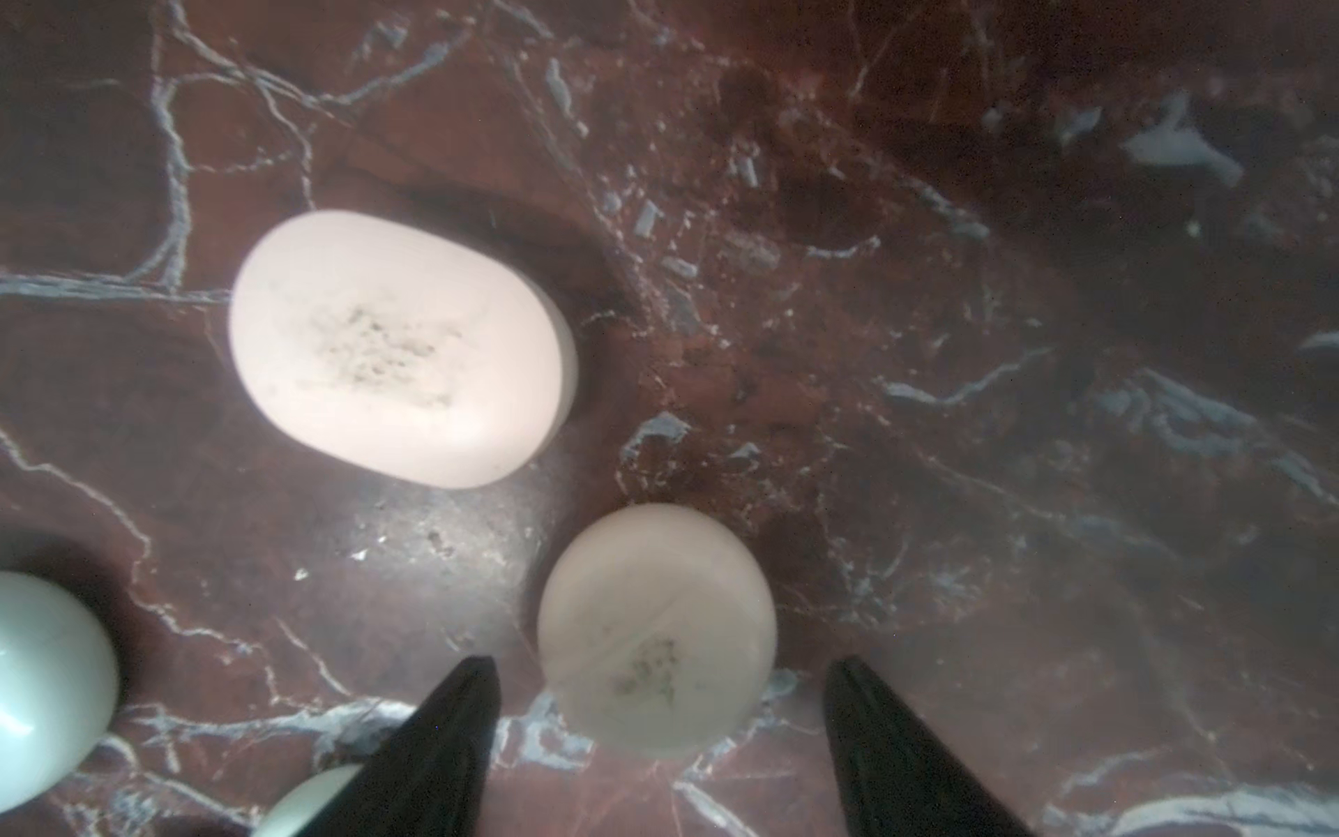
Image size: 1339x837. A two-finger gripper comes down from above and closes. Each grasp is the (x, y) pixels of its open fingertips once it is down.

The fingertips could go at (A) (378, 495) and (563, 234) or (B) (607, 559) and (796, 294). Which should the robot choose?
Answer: A

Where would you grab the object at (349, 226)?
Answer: [[404, 499], [484, 196]]

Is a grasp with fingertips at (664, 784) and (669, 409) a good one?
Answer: Yes

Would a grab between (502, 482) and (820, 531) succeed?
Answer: No

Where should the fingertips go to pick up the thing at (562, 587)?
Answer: [[503, 601], [817, 610]]

